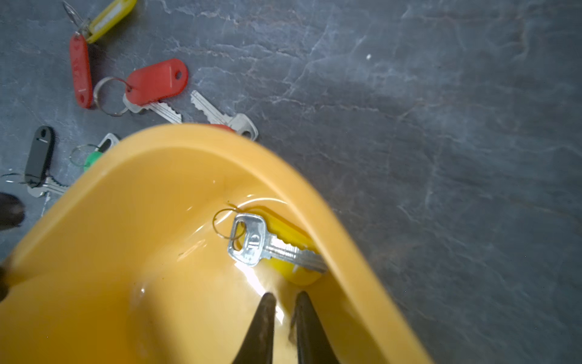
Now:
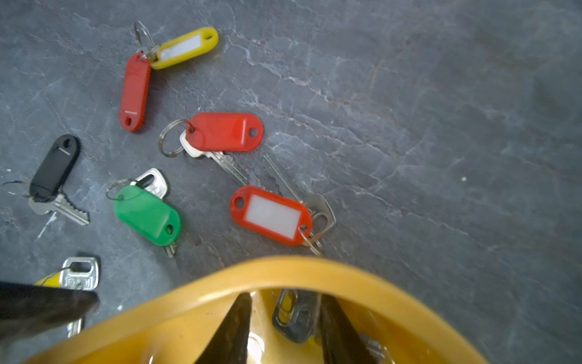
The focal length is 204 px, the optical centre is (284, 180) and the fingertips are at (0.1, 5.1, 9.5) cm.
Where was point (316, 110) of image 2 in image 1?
[229, 35]
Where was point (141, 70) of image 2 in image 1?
[79, 48]
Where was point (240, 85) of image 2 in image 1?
[163, 36]
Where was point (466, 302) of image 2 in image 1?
[383, 174]
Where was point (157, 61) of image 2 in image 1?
[91, 35]
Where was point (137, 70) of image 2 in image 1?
[76, 49]
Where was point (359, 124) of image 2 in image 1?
[267, 35]
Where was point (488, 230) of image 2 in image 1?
[397, 99]
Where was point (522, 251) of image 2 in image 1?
[431, 110]
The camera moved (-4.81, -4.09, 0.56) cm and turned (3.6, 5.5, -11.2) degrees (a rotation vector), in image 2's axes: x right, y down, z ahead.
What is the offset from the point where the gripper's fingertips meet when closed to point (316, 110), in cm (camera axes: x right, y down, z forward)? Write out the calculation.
Same point in image 1: (229, 35)
Lens distortion: small
With the camera's turn undone = (229, 35) rotated by (-3.6, -5.5, 11.2) degrees = (238, 41)
Parallax in x = 238 − 316 = -78 px
Pixels from centre = 238 − 284 = -46 px
Depth = (focal length × move right − pixels from centre × move ahead) ÷ parallax = (204 × (-4.81) − (-46) × 0.56) ÷ (-78) = (-981.24 − (-25.76)) ÷ (-78) = -955.48 ÷ (-78) = 12.2 cm
Right of the camera ≈ 1.9 cm
Down from the camera ≈ -3.9 cm
Offset = (right, down, depth) − fingertips = (1.9, -3.9, 12.2) − (0.1, 5.1, 9.5) = (1.8, -9.0, 2.7) cm
Would the fingertips close on that exact spot? no
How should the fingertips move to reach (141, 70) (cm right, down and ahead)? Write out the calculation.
Same point in image 1: (79, 48)
Lens distortion: small
With the camera's turn undone = (79, 48) rotated by (-3.6, -5.5, 11.2) degrees = (78, 13)
Parallax in x = 78 − 141 = -63 px
Pixels from centre = 78 − 284 = -206 px
Depth = (focal length × move right − pixels from centre × move ahead) ÷ parallax = (204 × (-4.81) − (-206) × 0.56) ÷ (-63) = (-981.24 − (-115.36)) ÷ (-63) = -865.88 ÷ (-63) = 13.7 cm
Right of the camera ≈ -9.6 cm
Down from the camera ≈ -6.9 cm
Offset = (right, down, depth) − fingertips = (-9.6, -6.9, 13.7) − (0.1, 5.1, 9.5) = (-9.7, -12.0, 4.2) cm
Would the fingertips close on that exact spot? no
